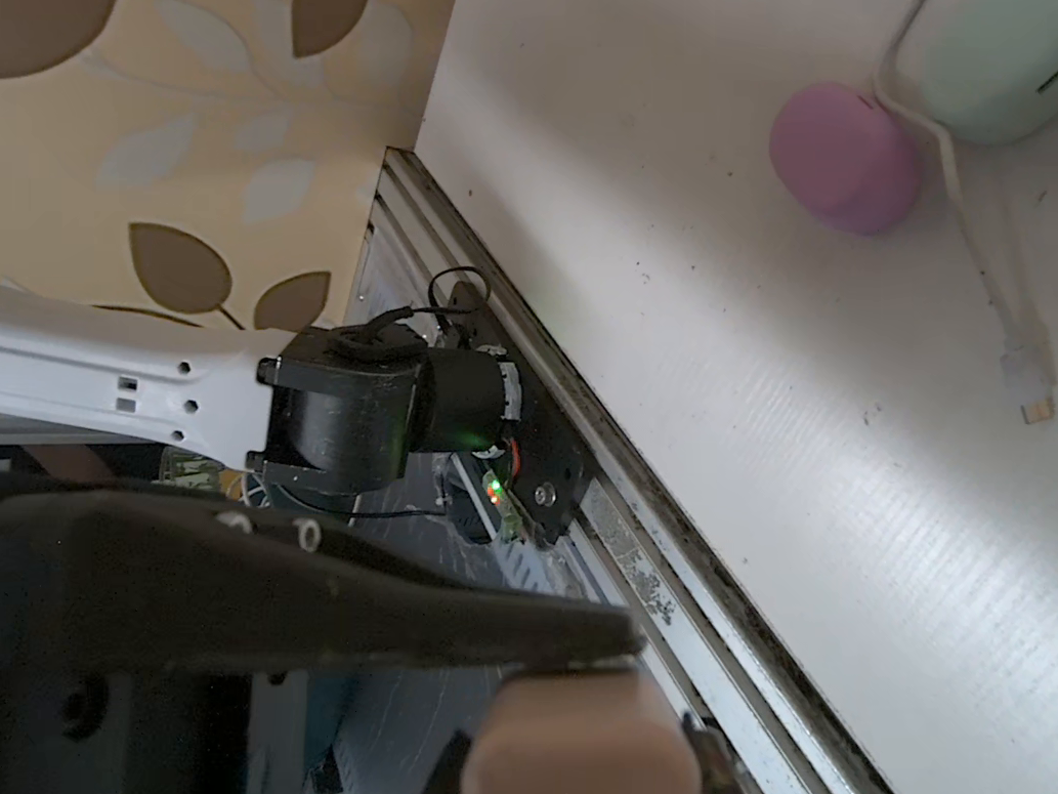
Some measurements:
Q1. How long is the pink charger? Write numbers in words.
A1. Six centimetres.

